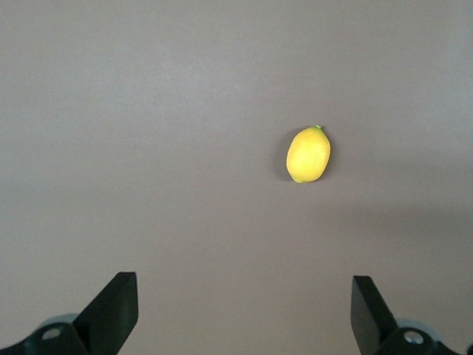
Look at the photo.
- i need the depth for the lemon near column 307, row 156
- 0.542 metres
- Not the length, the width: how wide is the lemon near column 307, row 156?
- 0.062 metres
